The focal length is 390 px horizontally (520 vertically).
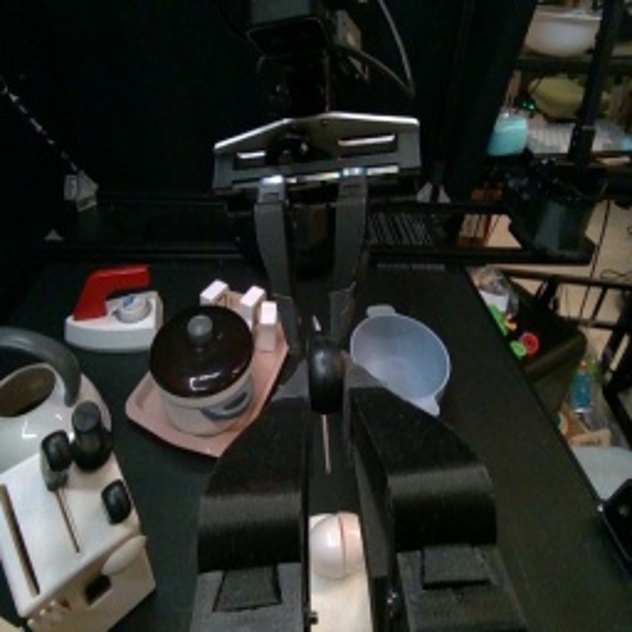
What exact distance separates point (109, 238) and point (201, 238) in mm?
163

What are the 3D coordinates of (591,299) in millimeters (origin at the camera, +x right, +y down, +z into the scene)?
(1075, -55, 1450)

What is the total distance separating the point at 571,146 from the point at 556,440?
487mm

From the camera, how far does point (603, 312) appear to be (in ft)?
4.928

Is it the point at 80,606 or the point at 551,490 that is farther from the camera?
the point at 551,490

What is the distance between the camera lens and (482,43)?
0.736m

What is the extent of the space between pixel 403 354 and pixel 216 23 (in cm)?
54.1

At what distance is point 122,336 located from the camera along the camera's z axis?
506mm

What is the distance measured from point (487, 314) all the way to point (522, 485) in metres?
0.258

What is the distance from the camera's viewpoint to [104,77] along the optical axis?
0.697 m

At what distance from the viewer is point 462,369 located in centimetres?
53.9

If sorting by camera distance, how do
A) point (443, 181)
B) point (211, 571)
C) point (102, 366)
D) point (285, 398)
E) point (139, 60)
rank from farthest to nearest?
1. point (443, 181)
2. point (139, 60)
3. point (102, 366)
4. point (285, 398)
5. point (211, 571)

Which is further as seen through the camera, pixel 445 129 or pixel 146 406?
pixel 445 129

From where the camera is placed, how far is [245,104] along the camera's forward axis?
2.432 feet

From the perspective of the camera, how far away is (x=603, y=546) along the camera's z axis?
0.384m

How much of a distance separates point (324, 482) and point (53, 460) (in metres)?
0.266

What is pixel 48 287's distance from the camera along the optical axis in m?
0.590

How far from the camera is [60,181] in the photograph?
0.718m

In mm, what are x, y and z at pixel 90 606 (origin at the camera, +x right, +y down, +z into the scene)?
(-161, 158, 279)

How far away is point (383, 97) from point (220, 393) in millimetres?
584

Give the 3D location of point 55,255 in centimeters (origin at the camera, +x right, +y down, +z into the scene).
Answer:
(-42.6, -8.0, 63.9)

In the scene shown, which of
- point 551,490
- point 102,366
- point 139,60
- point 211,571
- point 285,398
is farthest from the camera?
point 139,60
